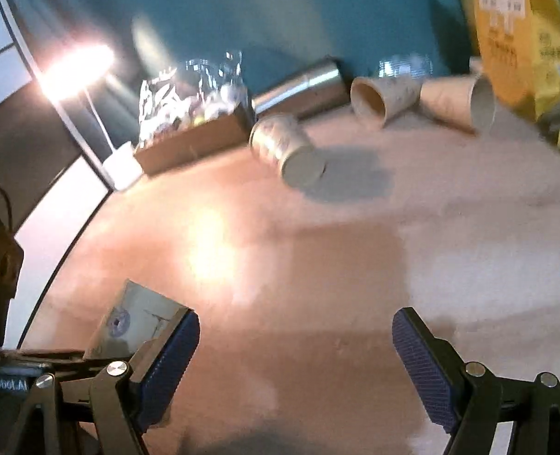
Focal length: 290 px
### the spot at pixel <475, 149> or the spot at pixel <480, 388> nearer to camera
The spot at pixel <480, 388>

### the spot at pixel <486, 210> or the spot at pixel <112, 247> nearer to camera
The spot at pixel <486, 210>

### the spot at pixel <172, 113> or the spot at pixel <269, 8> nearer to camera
The spot at pixel <269, 8>

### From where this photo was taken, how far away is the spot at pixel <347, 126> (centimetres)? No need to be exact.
38 cm

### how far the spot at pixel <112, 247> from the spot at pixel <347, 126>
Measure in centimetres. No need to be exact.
42 cm

